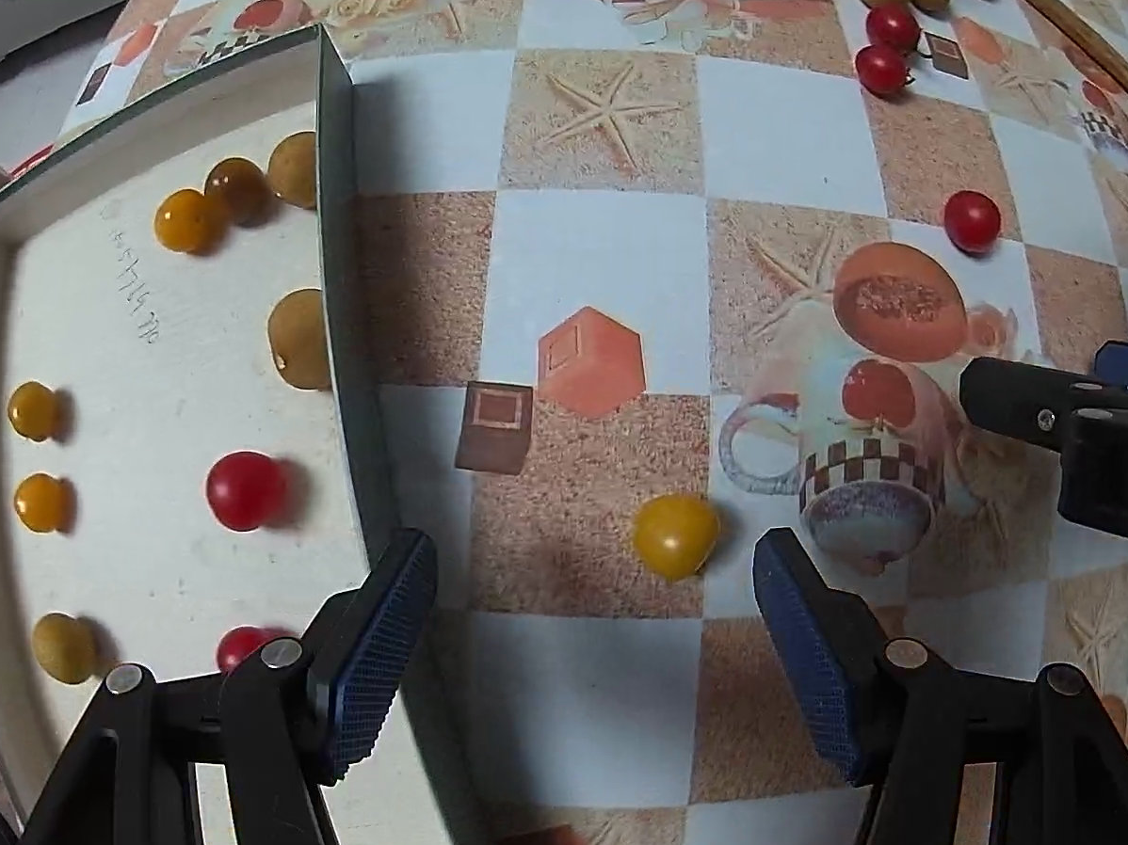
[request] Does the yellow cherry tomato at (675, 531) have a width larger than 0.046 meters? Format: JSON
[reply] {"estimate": false}
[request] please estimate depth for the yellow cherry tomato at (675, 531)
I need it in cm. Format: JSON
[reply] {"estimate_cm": 14.1}
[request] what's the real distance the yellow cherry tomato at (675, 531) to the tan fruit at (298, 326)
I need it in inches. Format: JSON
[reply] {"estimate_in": 4.4}
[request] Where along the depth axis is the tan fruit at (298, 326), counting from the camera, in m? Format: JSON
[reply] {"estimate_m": 0.142}
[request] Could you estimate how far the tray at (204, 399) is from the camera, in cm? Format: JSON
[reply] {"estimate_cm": 15.9}
